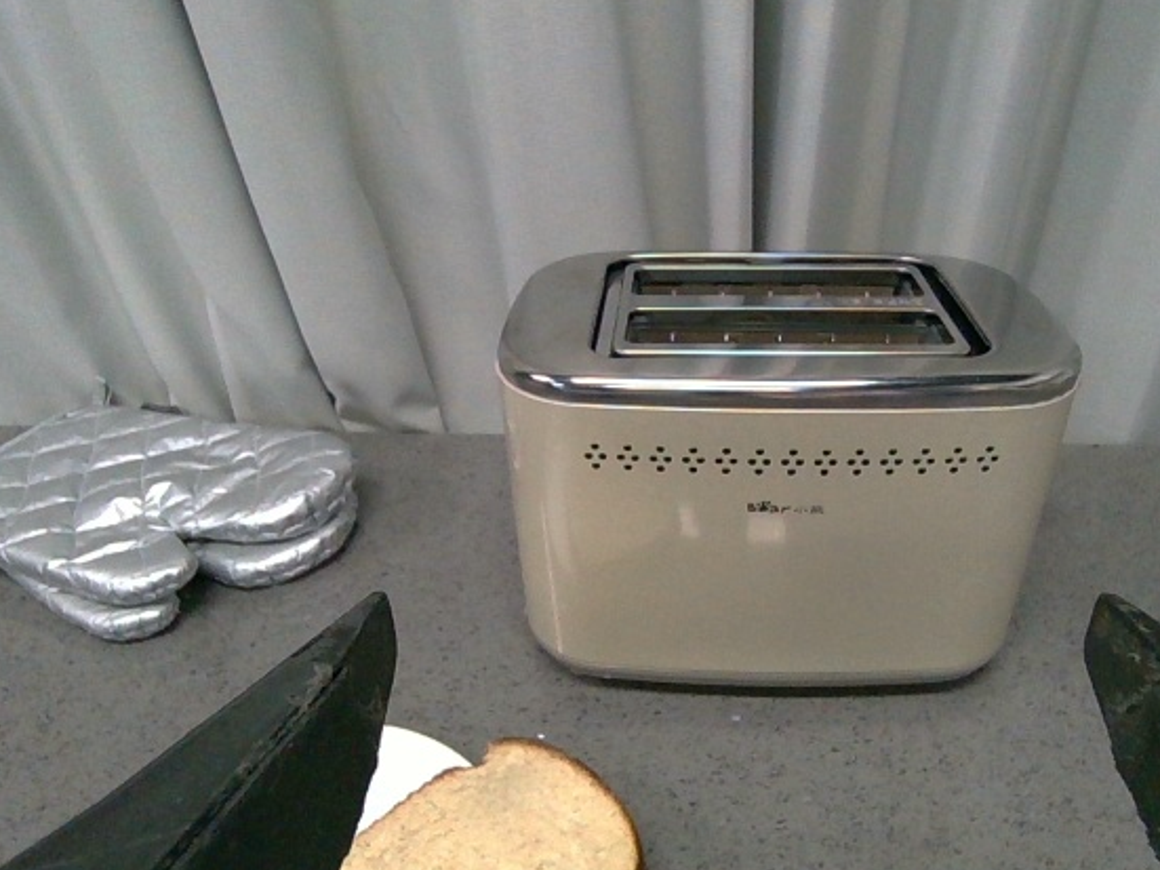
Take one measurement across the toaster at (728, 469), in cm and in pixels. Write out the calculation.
True size ~ 23.0 cm
Opposite edges: (510, 469), (1051, 469)
Size in the image = 1051 - 510 = 541 px
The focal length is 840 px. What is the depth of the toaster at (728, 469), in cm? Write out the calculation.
Distance from the camera = focal length * true size / size in the image = 840 * 23.0 / 541 = 35.7 cm
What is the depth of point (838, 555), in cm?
36.3
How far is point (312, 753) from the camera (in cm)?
7.9
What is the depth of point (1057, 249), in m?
0.608
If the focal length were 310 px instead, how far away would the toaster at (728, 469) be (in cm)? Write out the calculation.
Distance from the camera = focal length * true size / size in the image = 310 * 23.0 / 541 = 13.2 cm
